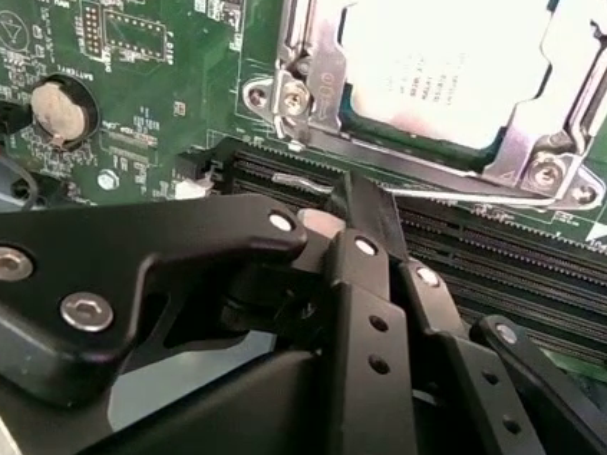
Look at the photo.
(1) What is the true 3D distance from pixel (547, 94) to pixel (20, 279) in meters? Just the number.
Solution: 0.12
(2) What is the true 3D distance from pixel (521, 201) to pixel (79, 369) in meters? Just the number.
Solution: 0.12
(3) What is the true 3D distance from pixel (190, 164) to pixel (391, 418) in meters? Just the number.
Solution: 0.11
